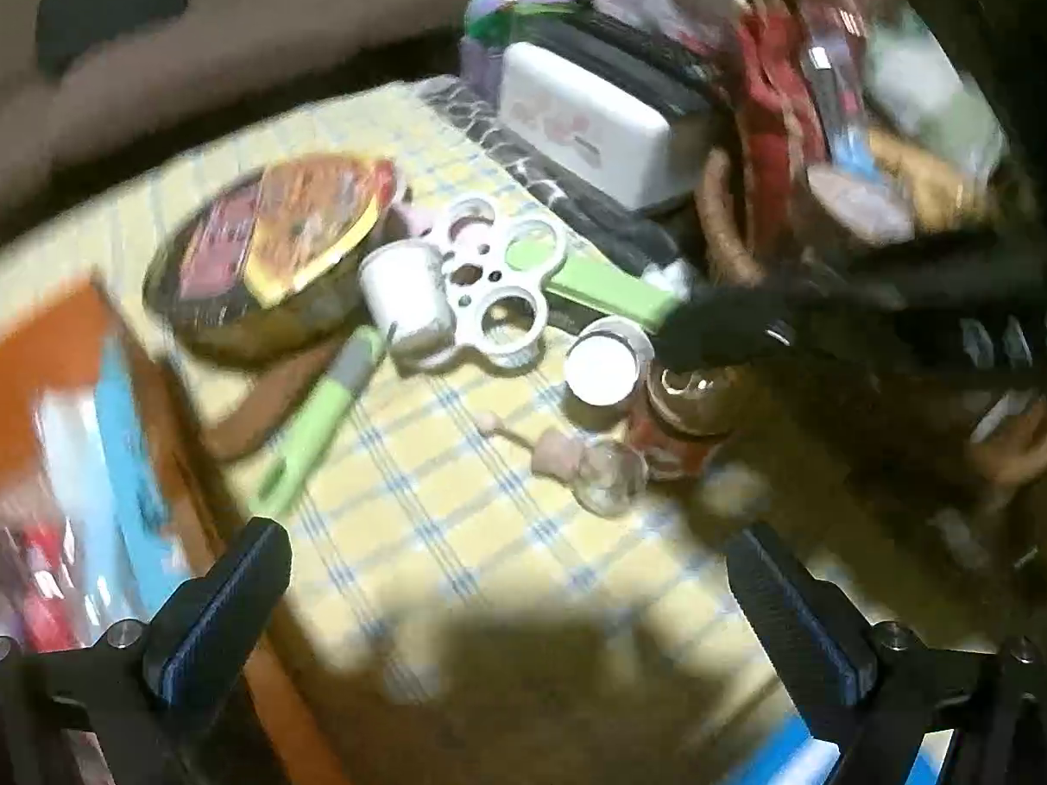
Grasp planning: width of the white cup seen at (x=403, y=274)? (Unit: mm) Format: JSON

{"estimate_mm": 40}

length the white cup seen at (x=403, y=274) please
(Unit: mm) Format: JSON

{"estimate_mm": 60}

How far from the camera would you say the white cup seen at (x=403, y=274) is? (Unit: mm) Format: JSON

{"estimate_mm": 259}

